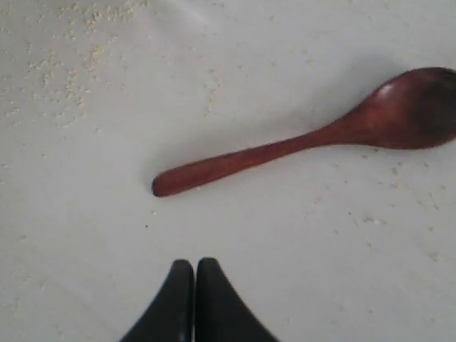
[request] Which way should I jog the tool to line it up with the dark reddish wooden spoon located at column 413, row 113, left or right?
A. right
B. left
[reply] A.
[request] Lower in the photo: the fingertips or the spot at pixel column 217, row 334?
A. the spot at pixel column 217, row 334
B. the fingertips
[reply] A.
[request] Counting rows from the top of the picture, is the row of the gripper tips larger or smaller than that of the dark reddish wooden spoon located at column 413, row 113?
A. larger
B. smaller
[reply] A.
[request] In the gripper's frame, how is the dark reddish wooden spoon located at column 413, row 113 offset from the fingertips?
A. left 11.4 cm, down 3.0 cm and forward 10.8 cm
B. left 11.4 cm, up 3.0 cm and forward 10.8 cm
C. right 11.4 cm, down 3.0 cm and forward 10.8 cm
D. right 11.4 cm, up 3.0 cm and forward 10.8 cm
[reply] D.
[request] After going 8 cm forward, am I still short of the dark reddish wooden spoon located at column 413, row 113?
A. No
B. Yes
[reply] B.
